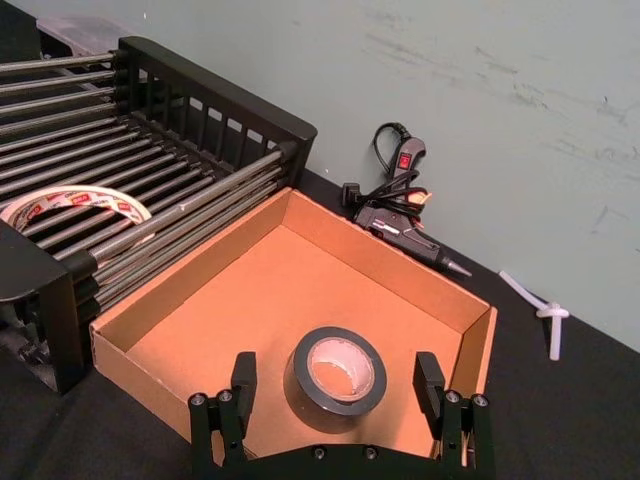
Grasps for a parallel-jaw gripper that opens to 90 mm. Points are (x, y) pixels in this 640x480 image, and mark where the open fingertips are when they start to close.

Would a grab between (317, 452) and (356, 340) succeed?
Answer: Yes

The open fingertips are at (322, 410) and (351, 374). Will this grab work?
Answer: No

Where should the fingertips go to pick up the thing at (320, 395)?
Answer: [[277, 349], [384, 423]]

